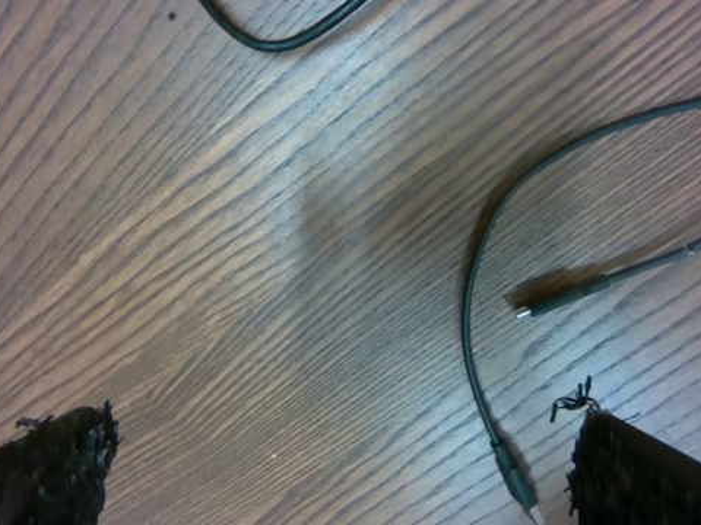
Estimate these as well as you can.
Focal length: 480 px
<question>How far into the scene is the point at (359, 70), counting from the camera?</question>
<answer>0.192 m</answer>
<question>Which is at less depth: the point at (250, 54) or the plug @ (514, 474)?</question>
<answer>the point at (250, 54)</answer>
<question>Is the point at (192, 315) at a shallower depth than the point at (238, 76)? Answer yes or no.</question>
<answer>no</answer>
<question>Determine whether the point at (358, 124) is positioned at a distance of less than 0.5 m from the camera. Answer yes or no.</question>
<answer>yes</answer>
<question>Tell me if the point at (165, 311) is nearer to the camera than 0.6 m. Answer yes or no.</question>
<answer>yes</answer>
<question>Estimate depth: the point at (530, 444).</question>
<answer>0.233 m</answer>
